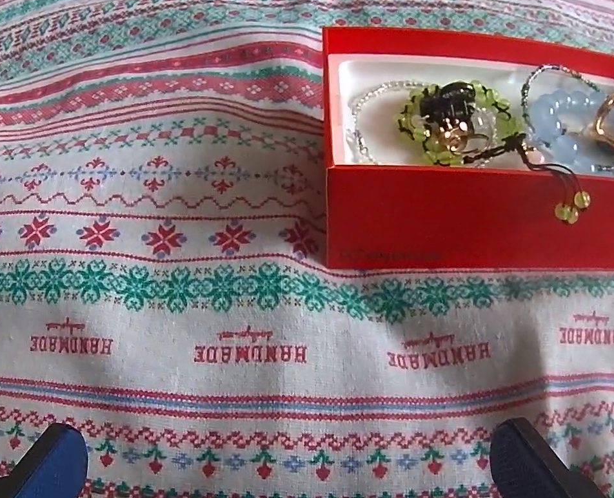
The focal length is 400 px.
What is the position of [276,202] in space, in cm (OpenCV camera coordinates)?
(-1.3, -2.0, 20.3)

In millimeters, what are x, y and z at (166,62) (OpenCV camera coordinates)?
(-83, -113, 261)

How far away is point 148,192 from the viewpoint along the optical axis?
0.663 feet

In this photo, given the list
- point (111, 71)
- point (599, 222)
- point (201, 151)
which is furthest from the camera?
point (111, 71)

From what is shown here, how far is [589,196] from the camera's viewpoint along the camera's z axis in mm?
146

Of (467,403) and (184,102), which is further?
(184,102)

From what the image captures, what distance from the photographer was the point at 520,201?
155 mm

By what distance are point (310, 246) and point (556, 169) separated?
101 millimetres

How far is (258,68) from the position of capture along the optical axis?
0.25 metres

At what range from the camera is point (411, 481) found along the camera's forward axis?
0.14 m

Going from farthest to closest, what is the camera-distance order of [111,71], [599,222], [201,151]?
[111,71] → [201,151] → [599,222]

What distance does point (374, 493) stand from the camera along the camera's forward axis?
0.467ft

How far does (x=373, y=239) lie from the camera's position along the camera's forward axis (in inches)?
6.97

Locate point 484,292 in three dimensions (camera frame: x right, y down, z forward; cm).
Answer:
(7.1, 1.7, 18.1)

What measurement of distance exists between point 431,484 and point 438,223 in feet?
0.30

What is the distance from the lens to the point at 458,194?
0.508 feet

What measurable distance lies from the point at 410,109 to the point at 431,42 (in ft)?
0.15

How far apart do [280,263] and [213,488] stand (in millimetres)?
87

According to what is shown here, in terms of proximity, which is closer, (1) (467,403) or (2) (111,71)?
(1) (467,403)

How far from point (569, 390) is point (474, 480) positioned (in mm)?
51

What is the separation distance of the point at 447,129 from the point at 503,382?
0.10 m

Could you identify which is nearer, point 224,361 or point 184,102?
point 224,361

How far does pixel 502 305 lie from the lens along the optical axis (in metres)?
0.18
